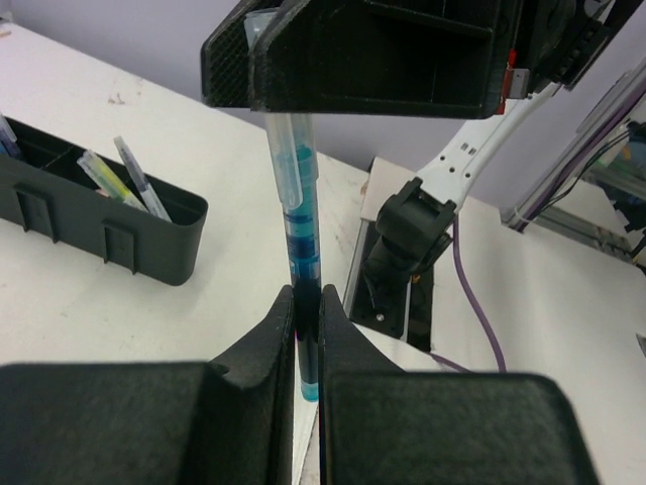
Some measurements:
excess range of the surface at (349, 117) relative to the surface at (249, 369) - 65.3 cm
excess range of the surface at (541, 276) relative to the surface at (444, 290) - 10.0 cm
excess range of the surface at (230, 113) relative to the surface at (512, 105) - 31.1 cm
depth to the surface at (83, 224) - 40.4 cm
